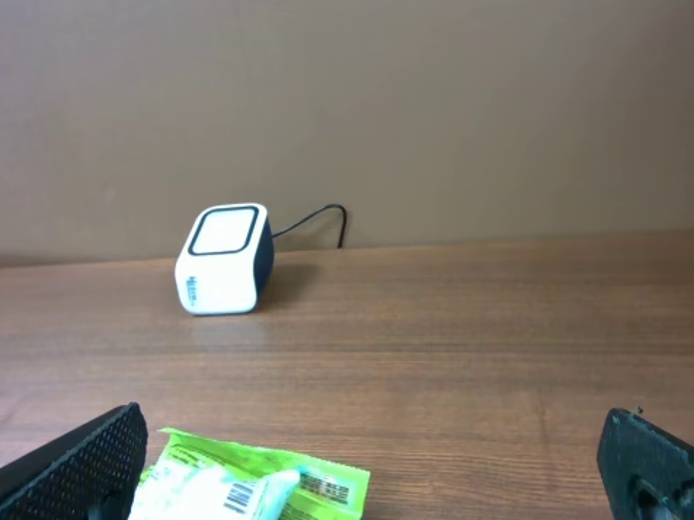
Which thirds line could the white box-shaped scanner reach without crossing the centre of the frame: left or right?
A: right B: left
B: left
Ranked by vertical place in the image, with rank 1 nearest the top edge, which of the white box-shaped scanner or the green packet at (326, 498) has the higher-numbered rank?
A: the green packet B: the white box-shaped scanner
A: the green packet
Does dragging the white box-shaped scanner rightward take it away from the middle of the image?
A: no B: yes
A: no
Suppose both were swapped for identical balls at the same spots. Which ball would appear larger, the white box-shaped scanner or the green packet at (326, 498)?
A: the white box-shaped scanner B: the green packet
B: the green packet
